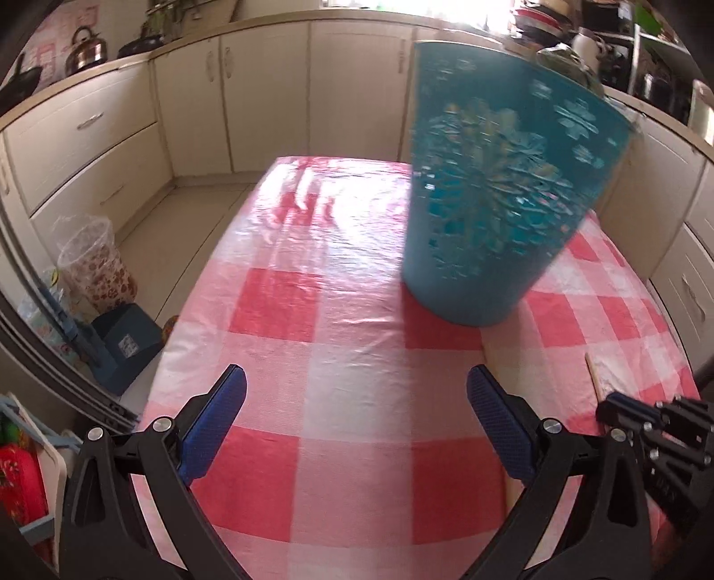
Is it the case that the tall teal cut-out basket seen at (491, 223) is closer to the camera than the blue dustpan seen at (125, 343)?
yes
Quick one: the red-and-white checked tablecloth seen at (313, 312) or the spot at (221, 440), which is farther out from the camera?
the red-and-white checked tablecloth seen at (313, 312)
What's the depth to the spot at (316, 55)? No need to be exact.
720 millimetres
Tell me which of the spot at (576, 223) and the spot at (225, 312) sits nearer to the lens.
the spot at (576, 223)
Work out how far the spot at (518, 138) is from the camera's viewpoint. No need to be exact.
81 millimetres
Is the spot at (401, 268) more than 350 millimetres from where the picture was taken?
no
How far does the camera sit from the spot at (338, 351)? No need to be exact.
156 millimetres
